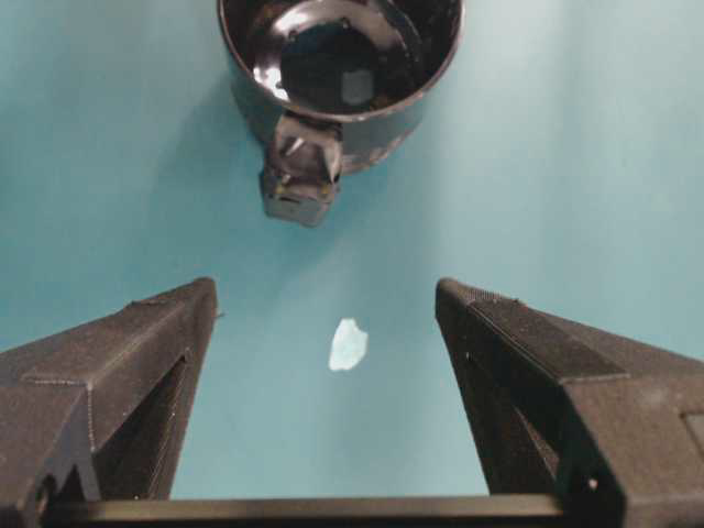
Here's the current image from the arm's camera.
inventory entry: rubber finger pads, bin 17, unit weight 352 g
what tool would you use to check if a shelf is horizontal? a spirit level
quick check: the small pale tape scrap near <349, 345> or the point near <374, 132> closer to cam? The point near <374, 132>
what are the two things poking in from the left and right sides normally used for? gripping and picking things up
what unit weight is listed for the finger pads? 352 g
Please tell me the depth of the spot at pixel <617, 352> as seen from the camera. 109 mm
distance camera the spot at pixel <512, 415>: 132 mm
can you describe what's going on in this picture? a shiny dark round container with a stubby handle sits on a blue-green surface, partly cut off by the top of the photo. two dark gripper fingers reach in from the lower sides, with a dark bar along the bottom. a small pale patch shows on the surface between the fingers.
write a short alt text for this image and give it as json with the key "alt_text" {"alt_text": "robot gripper fingers over a blue-green surface with a glossy dark container near the top"}
